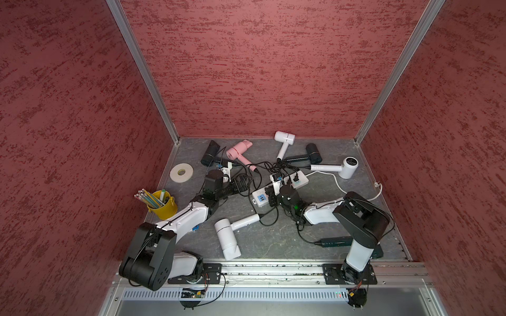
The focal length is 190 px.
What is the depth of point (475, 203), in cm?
59.3
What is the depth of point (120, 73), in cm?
76.8
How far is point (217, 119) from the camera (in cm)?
114.9
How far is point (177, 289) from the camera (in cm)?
72.2
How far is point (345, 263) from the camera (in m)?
0.662
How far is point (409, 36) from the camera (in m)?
0.809
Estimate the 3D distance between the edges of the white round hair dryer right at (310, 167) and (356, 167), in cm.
23.3
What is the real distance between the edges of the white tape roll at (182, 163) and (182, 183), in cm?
12.6
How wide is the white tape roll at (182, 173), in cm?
12.2
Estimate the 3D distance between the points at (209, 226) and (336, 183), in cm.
67.0
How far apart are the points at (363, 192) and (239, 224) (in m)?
0.661
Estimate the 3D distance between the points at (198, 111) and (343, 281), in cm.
107.1
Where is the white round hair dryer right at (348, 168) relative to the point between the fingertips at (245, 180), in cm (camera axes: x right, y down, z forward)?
52.1, -5.1, 10.8
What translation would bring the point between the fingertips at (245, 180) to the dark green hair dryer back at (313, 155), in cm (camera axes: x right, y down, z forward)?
37.3, -11.7, 21.2
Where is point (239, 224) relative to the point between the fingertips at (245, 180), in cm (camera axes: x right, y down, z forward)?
-2.3, 18.9, -3.2
